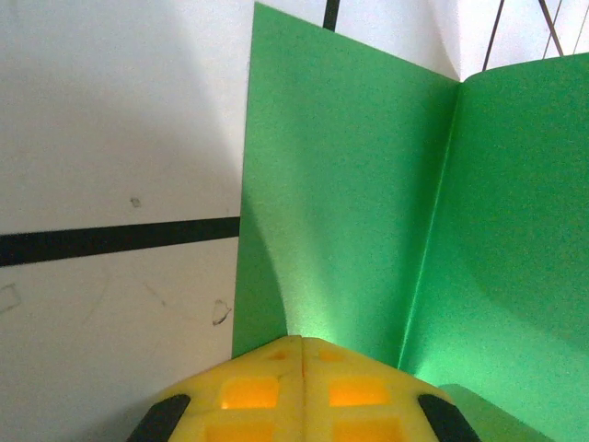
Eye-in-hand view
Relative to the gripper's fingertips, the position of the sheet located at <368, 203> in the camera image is higher.
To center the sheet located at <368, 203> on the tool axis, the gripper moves 0.019 m to the right and 0.033 m up.
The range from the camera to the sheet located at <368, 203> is 0.099 m.
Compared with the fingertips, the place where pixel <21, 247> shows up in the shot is higher.
